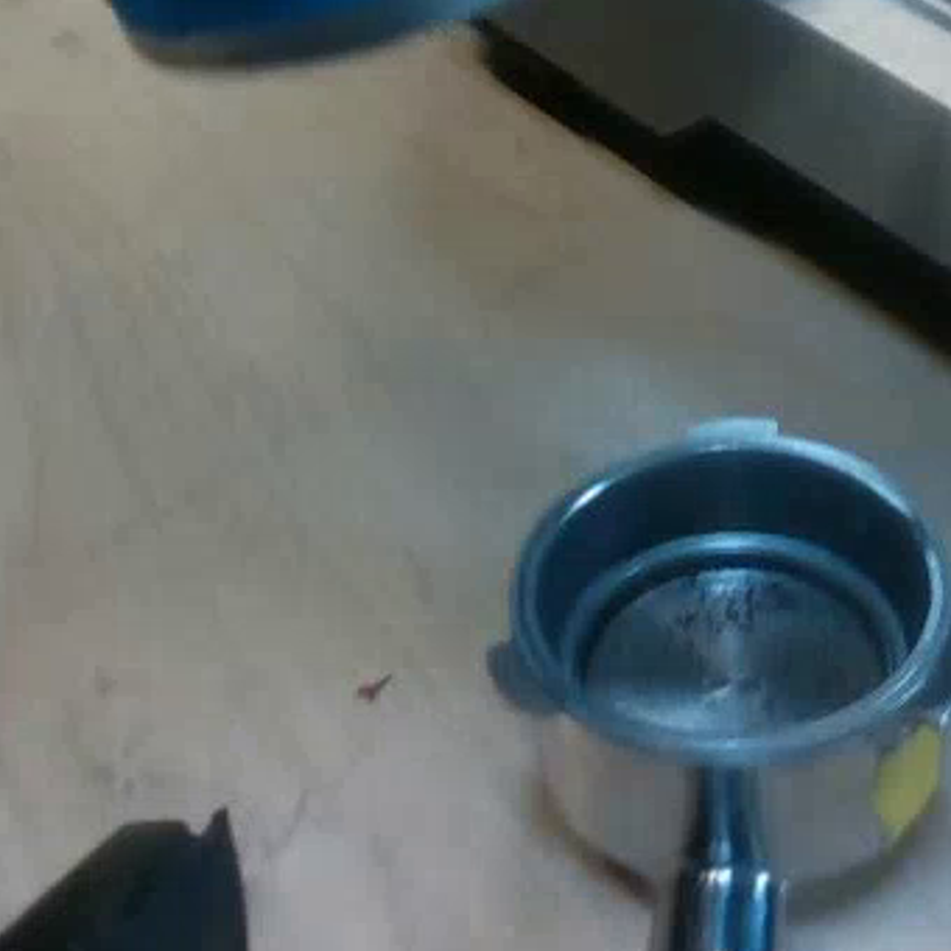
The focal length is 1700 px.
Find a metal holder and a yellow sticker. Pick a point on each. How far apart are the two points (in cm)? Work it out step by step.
Metal holder: pixel (737, 608), depth ≈ 25.2 cm
Yellow sticker: pixel (904, 784), depth ≈ 22.6 cm
Offset across the image ≈ 3.0 cm
Depth offset = 25.2 - 22.6 = 2.6 cm
Straight-line distance = √(offset across the image² + depth offset²) = √(3.0² + 2.6²) = 4.0 cm
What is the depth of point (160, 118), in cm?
35.7
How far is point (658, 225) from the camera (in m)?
0.338
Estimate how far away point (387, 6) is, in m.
0.153
